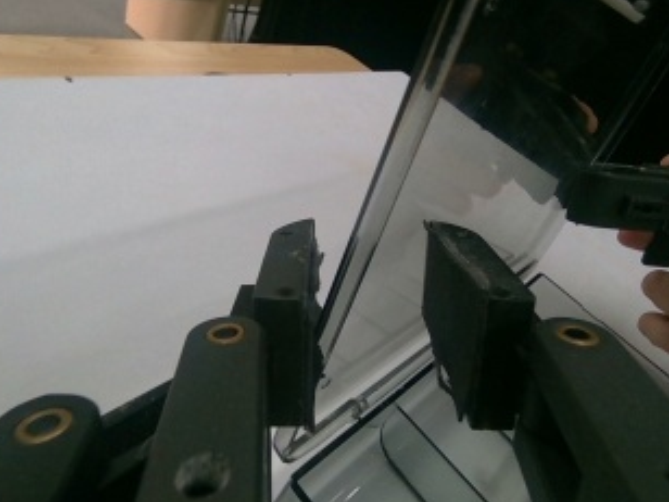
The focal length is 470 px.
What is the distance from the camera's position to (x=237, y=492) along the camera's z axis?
0.046m

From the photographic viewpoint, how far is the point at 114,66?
36.1 cm

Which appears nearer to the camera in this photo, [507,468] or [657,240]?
[507,468]

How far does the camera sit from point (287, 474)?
6.29 inches

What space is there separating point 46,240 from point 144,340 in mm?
64

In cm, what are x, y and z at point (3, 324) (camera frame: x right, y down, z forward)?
(-11.6, 2.6, 16.0)

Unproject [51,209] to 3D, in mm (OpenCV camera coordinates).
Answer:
(-128, -19, 207)

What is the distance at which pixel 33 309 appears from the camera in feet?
0.553

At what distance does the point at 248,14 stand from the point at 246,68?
1272 mm

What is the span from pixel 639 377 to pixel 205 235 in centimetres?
20.3

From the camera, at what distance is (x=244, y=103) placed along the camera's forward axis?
356 millimetres

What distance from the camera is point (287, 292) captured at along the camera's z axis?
77 millimetres

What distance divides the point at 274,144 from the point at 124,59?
160 millimetres

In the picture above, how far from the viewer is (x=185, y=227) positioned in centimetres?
23.2

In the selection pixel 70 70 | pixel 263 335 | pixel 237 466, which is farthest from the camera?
pixel 70 70

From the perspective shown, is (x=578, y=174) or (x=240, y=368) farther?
(x=578, y=174)

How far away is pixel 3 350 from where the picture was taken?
15.4 cm
